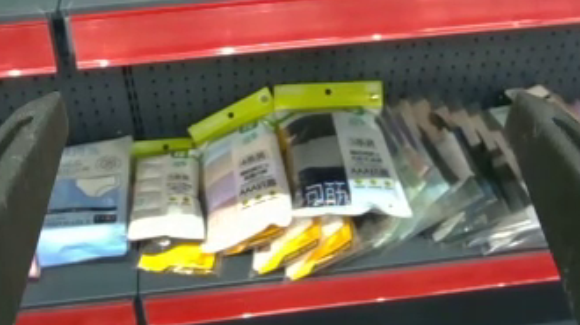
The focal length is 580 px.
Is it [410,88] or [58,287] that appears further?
[410,88]

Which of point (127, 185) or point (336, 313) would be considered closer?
point (127, 185)

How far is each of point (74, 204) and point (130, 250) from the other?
0.096 meters

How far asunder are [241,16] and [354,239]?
365 mm

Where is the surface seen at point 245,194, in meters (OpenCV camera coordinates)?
(-0.059, 0.039, 0.731)

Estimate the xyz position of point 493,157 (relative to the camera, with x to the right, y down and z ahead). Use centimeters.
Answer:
(27.4, -0.8, 82.9)

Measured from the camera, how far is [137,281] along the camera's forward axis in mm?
719

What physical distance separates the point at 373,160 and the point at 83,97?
0.405m

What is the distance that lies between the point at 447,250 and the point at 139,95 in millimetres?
457

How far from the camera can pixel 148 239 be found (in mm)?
740

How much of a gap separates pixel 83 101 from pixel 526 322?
839 mm

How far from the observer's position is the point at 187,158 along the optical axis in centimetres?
82.1

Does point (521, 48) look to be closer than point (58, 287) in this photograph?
No

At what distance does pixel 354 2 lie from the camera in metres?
0.441

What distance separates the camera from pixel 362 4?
1.453 feet

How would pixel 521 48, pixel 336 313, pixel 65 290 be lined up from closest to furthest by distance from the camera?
pixel 65 290 → pixel 521 48 → pixel 336 313

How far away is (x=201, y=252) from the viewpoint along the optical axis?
737mm

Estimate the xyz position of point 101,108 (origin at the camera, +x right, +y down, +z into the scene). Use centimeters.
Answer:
(-27.2, -7.8, 80.7)

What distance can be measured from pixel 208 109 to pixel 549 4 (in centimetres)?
49.4

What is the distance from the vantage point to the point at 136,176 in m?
0.792

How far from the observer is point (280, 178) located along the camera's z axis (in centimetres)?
73.8

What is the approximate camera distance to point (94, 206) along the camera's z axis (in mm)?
743

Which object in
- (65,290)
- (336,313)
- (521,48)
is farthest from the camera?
(336,313)
